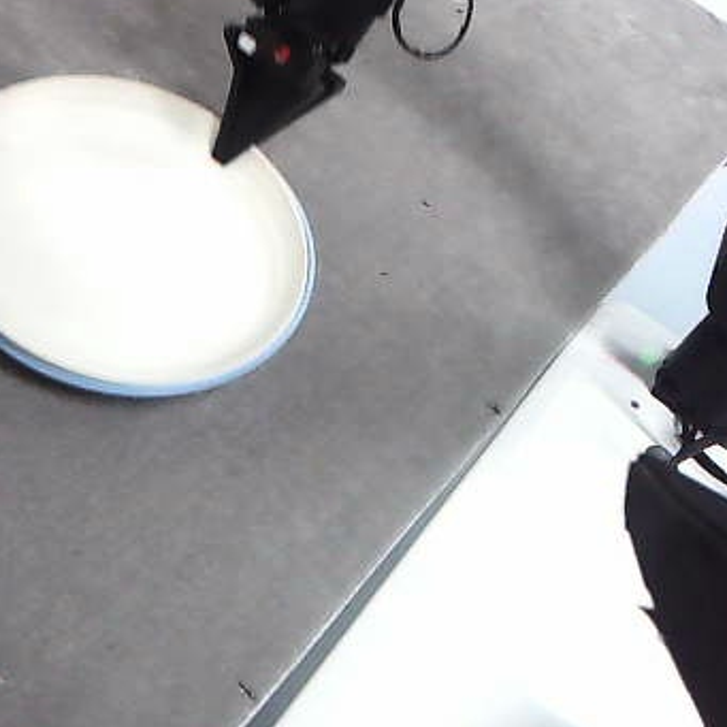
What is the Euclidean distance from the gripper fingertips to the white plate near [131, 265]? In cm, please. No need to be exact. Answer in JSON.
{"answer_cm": 41}
